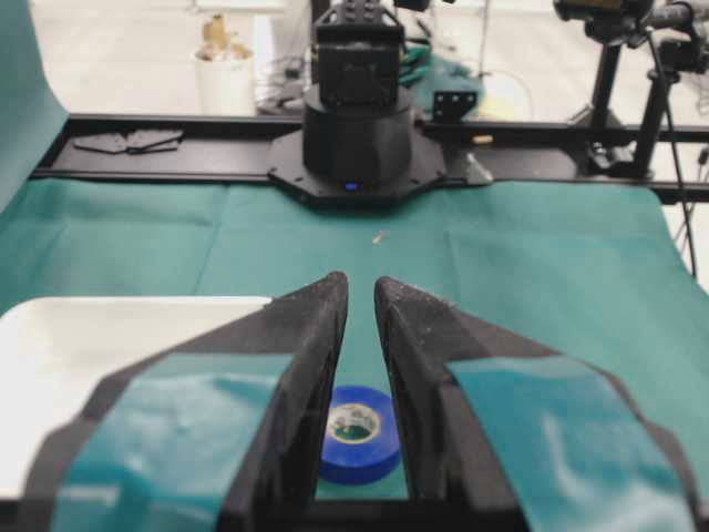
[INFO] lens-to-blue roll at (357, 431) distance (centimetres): 50.3
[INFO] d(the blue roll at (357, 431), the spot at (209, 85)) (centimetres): 214.7
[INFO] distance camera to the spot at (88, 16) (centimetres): 397.5
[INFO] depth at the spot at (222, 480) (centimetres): 8.1
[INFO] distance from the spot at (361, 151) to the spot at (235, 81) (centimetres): 180.4
